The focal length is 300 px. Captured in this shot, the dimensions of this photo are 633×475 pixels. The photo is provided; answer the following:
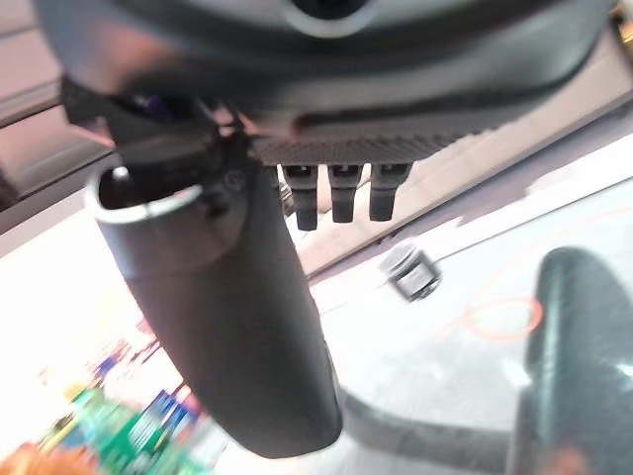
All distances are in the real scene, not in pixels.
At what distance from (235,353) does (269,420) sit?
2.9 cm

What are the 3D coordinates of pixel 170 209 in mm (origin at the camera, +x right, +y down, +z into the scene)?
(-24, -6, 50)

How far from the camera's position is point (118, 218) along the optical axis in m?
0.049

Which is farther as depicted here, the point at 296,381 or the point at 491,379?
the point at 491,379

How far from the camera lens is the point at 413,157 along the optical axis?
6.7cm

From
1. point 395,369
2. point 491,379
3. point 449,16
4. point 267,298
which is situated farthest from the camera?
point 395,369

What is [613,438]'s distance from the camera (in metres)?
0.105

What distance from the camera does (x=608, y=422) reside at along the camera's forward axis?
11.1 centimetres

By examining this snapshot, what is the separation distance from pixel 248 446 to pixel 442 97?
0.100 metres

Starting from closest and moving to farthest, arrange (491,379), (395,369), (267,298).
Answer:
1. (267,298)
2. (491,379)
3. (395,369)

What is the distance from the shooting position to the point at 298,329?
71 millimetres

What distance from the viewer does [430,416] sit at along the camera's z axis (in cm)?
18.1

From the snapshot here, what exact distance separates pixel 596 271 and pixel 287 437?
189mm

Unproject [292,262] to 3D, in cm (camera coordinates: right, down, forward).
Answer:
(-0.6, 0.4, 6.7)

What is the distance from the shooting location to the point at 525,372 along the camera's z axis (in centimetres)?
15.6

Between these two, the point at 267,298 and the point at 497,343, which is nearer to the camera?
the point at 267,298

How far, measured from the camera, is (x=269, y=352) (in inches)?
2.72

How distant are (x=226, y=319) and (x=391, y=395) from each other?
0.654 ft

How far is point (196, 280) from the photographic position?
0.057 m

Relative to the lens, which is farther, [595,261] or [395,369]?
[395,369]

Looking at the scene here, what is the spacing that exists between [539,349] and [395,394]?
0.100 meters

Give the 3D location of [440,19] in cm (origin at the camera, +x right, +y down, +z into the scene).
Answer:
(1.6, -2.9, 3.9)
